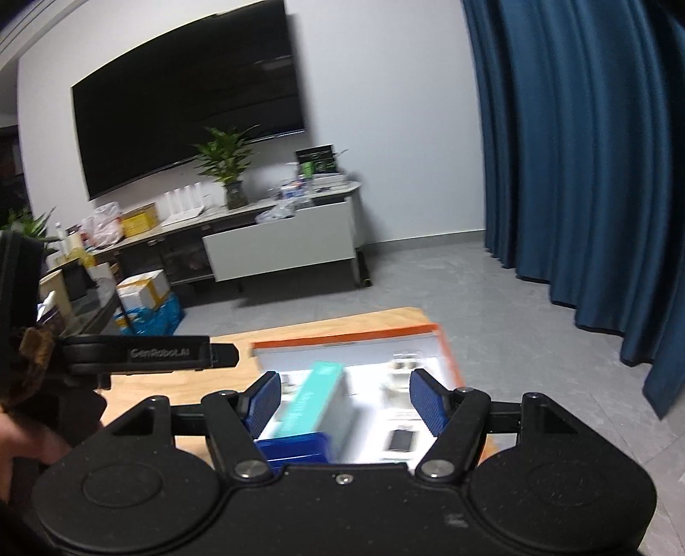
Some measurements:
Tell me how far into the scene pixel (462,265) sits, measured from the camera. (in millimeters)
1474 mm

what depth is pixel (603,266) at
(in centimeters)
75.8 cm

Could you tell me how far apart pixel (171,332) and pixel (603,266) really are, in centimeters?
169.9 cm

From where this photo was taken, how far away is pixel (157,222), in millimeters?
1488 mm

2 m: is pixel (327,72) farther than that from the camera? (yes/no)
No

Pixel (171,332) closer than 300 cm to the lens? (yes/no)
Yes

